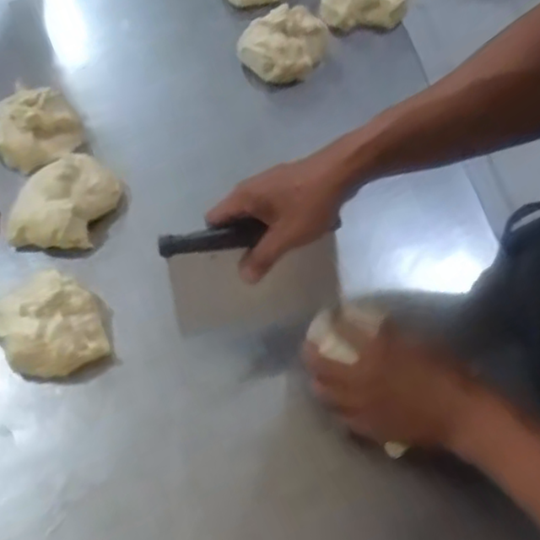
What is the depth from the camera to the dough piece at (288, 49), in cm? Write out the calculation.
Edges: (309, 11), (256, 75)
Actual span parallel to the image plane: about 10.4 cm
Apparent span = sqrt((309 - 256)^2 + (75 - 11)^2) = 83 px
Focal length: about 660 px
Depth = focal length * actual span / apparent span = 660 * 10.4 / 83 = 82.7 cm
